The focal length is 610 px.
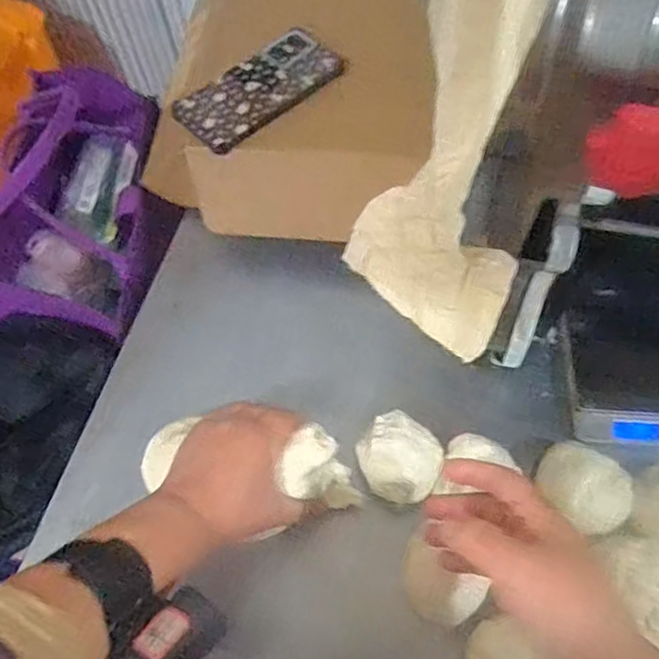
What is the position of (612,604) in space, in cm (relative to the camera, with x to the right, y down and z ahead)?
(13.9, 13.5, 30.0)

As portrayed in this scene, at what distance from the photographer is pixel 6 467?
0.649 meters

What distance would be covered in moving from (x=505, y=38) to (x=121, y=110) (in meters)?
0.638

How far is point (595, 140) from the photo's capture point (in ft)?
0.883

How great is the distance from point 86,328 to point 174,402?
0.534ft

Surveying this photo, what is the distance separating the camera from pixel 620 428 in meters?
0.516

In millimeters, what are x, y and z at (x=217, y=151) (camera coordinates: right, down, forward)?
(-109, -173, 594)

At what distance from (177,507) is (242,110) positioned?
15.27 inches

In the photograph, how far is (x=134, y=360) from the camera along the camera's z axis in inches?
22.84

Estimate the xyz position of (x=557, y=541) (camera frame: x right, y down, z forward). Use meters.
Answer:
(0.121, 0.112, 0.325)

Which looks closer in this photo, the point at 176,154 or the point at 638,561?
the point at 638,561

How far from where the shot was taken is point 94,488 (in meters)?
0.526

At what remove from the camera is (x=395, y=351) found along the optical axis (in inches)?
22.84

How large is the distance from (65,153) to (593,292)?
2.106 feet

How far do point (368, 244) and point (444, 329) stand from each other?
89mm

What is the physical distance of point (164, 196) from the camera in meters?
0.634

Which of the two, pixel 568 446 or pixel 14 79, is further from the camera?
pixel 14 79

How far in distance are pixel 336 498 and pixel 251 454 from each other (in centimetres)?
9.6

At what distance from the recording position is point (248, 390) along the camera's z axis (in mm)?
577

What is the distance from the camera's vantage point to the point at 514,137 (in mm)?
333

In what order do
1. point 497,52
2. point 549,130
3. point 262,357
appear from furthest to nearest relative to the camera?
point 262,357
point 549,130
point 497,52

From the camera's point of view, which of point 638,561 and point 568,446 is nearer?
point 638,561

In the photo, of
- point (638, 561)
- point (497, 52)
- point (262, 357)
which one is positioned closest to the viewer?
point (497, 52)
